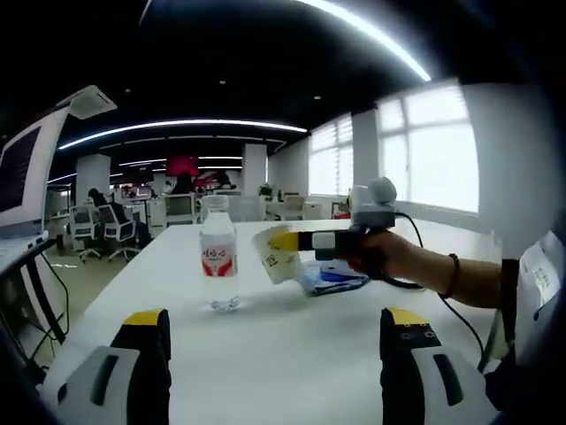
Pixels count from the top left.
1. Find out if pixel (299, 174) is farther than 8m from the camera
No
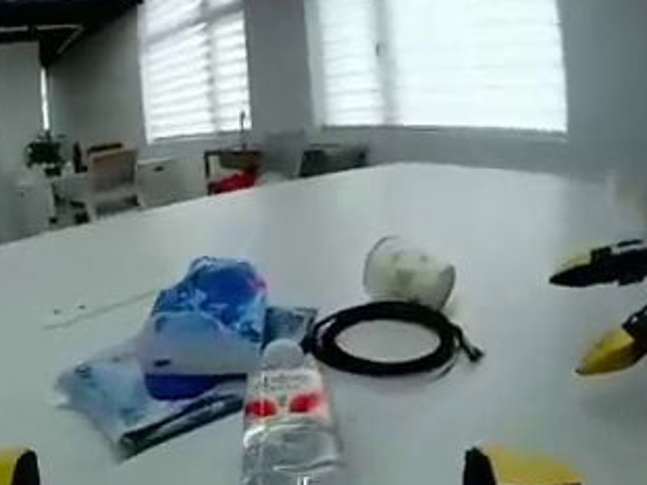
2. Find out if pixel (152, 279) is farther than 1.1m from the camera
No
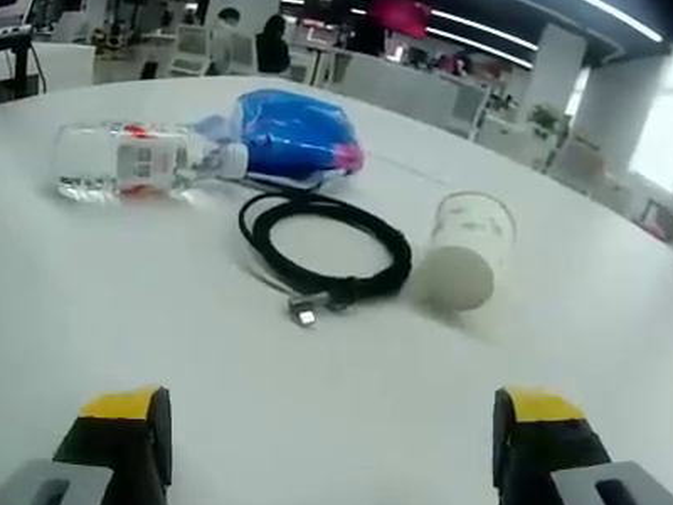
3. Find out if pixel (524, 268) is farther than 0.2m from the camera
Yes
